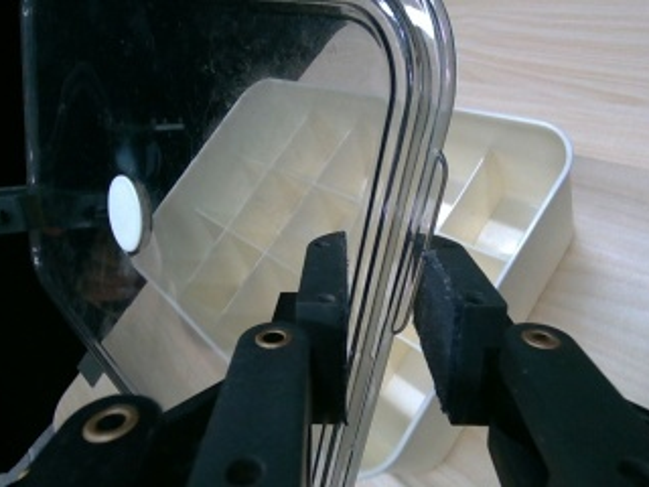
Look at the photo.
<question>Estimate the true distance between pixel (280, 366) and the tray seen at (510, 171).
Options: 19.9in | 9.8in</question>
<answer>9.8in</answer>
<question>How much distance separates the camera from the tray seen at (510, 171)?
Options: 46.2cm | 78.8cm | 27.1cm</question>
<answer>27.1cm</answer>
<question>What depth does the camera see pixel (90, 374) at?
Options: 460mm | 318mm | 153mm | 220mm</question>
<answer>460mm</answer>
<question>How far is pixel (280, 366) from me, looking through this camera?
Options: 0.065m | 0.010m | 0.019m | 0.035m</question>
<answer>0.065m</answer>
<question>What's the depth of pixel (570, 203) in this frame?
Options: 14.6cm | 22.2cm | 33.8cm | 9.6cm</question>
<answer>22.2cm</answer>
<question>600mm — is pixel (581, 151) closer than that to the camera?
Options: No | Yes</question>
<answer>Yes</answer>
